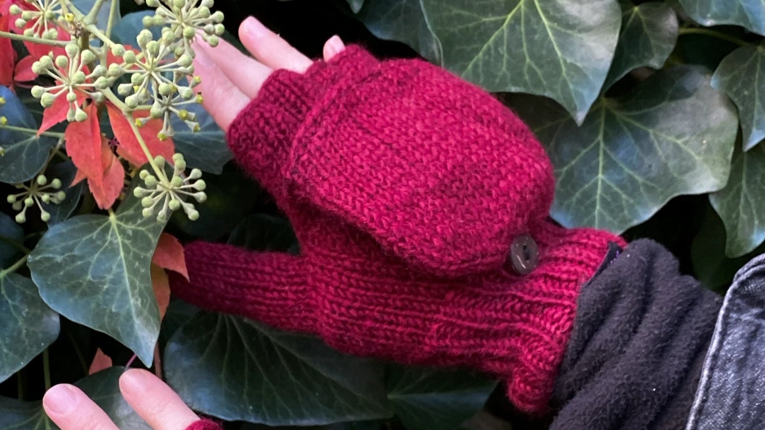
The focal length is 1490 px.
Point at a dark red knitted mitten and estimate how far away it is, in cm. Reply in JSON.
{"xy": [403, 222], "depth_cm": 59.9}
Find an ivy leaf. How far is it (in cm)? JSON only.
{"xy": [638, 149], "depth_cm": 69.5}
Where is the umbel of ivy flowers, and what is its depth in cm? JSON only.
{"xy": [71, 41], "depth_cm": 54.1}
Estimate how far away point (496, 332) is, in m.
0.65
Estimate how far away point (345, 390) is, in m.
0.68
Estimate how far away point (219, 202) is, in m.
0.70
